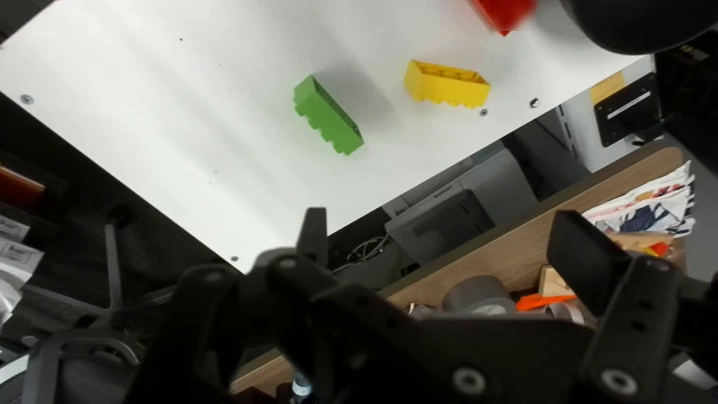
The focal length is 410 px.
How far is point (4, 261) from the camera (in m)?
0.65
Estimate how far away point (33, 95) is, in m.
0.30
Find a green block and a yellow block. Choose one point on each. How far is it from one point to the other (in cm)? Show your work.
Green block: at (328, 118), depth ≈ 32.4 cm
Yellow block: at (446, 86), depth ≈ 32.7 cm
Offset in the image plane ≈ 9.7 cm
Depth offset = 32.7 - 32.4 = 0.3 cm
Straight-line distance = √(offset in the image plane² + depth offset²) = √(9.7² + 0.3²) = 9.7 cm
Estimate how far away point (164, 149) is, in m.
0.35
